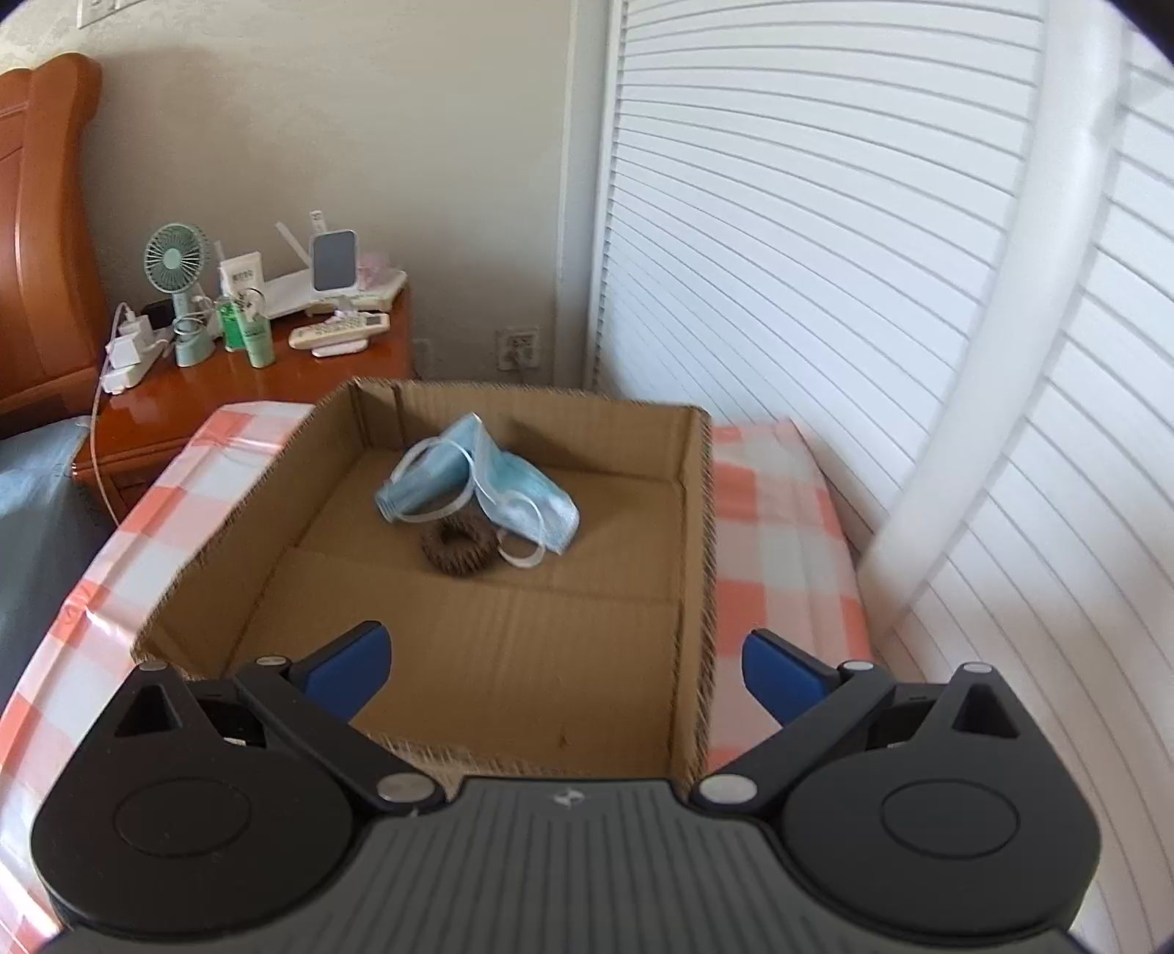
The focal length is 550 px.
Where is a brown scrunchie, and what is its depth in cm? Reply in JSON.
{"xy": [458, 544], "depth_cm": 31.8}
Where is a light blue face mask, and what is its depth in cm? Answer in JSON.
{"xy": [519, 498], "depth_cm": 33.7}
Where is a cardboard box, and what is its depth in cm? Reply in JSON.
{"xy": [577, 664], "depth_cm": 26.7}
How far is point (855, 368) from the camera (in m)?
0.37
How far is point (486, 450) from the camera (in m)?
0.34
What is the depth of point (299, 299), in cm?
70.8
